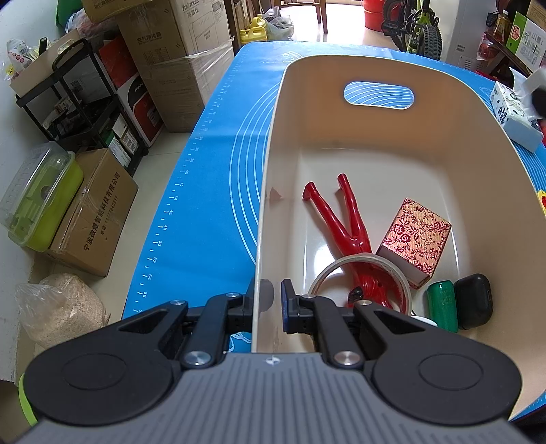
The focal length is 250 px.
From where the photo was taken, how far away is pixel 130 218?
0.828 m

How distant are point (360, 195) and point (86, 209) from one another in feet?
2.493

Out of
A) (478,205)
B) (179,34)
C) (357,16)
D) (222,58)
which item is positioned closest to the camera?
(478,205)

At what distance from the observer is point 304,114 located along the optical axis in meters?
0.252

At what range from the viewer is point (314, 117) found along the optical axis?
261mm

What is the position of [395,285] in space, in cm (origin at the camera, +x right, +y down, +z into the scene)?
(9.8, 4.9, 18.7)

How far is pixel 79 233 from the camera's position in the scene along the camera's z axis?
1.958 feet

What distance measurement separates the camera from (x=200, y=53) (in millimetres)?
717

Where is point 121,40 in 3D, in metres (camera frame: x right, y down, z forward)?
(-0.557, -0.668, 0.615)

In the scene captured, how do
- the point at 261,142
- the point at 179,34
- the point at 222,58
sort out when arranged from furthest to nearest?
the point at 222,58
the point at 179,34
the point at 261,142

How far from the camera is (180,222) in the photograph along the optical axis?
260 mm

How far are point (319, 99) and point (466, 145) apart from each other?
0.166 metres

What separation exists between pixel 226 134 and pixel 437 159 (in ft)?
0.893

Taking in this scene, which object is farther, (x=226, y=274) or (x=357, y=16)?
(x=357, y=16)

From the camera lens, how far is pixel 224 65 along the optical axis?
90.1cm

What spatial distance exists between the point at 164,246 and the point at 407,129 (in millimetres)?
302

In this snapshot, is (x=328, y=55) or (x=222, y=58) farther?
(x=222, y=58)

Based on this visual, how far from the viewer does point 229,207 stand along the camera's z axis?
10.40 inches

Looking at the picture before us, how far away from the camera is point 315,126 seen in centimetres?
27.0

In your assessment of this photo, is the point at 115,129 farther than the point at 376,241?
Yes

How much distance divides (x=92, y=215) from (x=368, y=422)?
85.6 cm

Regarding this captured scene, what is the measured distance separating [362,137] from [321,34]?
1.750 meters

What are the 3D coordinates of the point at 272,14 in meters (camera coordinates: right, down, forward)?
(-0.022, -1.405, 1.271)
